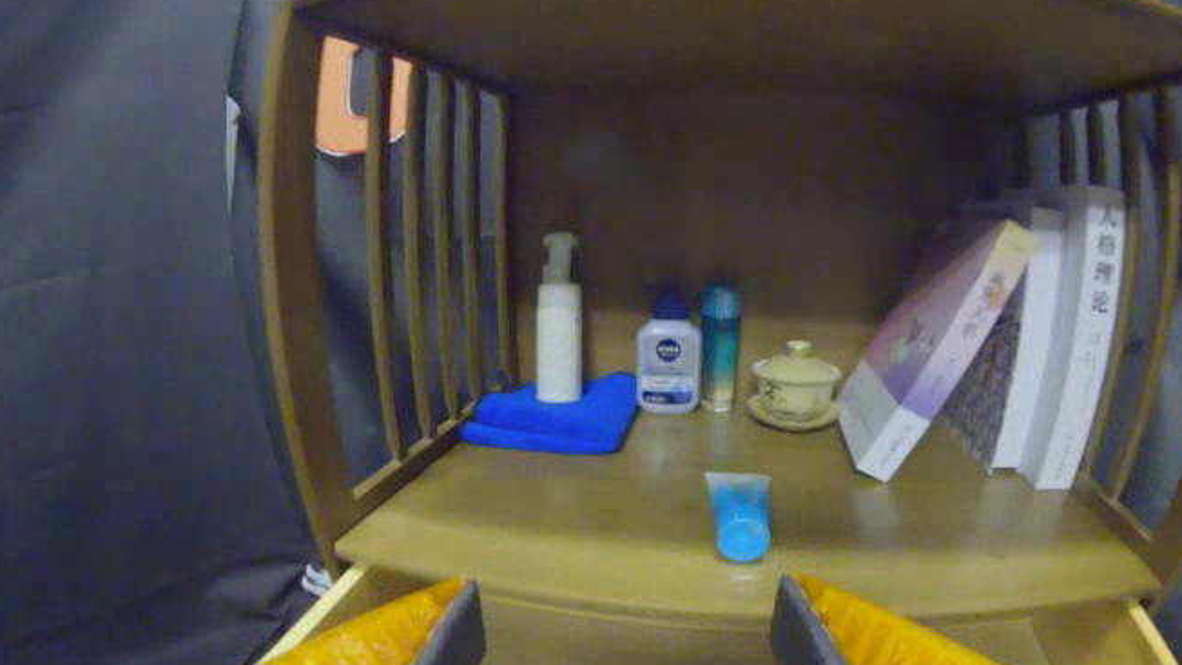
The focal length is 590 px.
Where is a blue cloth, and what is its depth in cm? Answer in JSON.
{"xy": [519, 424], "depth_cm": 48.8}
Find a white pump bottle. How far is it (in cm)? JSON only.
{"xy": [559, 292], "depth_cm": 55.5}
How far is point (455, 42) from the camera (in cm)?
37.1
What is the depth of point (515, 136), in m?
0.560
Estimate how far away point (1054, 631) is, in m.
0.236
